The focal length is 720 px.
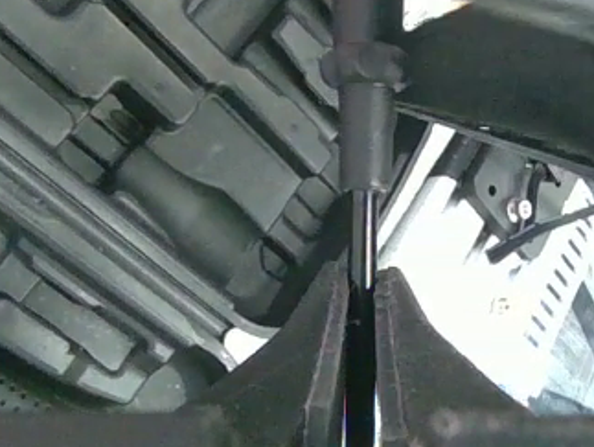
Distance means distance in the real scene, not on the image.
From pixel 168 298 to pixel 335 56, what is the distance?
0.471 feet

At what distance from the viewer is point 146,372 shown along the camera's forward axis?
0.849 ft

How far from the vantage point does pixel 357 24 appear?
4.98 inches

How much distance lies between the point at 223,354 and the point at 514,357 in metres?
0.20

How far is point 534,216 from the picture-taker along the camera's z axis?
0.39m

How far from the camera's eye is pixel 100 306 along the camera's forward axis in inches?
9.61

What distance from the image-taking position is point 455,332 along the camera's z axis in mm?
366

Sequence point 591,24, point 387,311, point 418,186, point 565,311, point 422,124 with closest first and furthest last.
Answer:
point 591,24
point 387,311
point 422,124
point 418,186
point 565,311

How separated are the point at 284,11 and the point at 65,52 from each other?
8.9cm

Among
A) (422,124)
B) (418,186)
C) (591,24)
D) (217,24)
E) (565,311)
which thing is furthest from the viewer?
(565,311)

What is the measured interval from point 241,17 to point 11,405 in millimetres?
156

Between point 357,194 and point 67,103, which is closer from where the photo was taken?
point 357,194

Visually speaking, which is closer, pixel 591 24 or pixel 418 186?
pixel 591 24

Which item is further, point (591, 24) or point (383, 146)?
point (383, 146)

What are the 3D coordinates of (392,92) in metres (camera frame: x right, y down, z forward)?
(0.018, -0.024, 0.129)

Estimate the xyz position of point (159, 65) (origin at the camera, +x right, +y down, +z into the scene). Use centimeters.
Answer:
(-4.8, -5.5, 25.4)

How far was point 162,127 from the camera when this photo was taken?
26.4 cm

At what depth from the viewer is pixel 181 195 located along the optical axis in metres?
0.27

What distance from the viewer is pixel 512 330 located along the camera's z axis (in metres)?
0.39

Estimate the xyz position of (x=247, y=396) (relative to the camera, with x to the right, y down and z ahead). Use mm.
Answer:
(-5, 19, 83)

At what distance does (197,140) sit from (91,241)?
0.06 meters

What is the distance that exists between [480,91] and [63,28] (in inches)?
5.97

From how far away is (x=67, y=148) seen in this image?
9.92 inches
